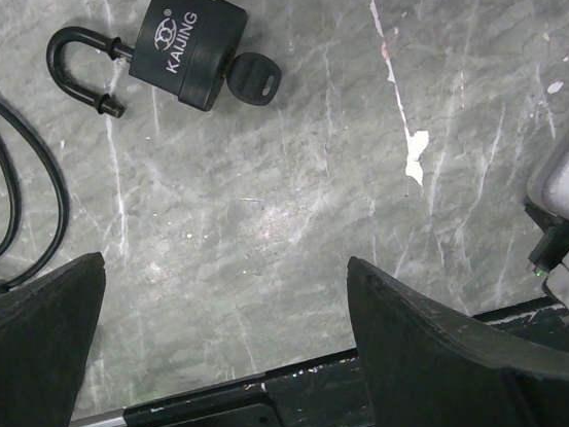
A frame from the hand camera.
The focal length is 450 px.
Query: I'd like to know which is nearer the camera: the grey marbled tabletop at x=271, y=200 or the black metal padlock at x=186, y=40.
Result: The black metal padlock.
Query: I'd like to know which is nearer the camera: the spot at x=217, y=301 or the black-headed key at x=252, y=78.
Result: The black-headed key at x=252, y=78.
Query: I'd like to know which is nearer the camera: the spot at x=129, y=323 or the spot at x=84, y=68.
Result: The spot at x=84, y=68.
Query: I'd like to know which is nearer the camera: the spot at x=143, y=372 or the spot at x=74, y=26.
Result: The spot at x=74, y=26.
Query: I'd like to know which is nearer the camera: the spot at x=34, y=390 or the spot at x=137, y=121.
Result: The spot at x=34, y=390.
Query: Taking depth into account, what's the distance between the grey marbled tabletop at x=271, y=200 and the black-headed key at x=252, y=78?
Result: 8 cm.
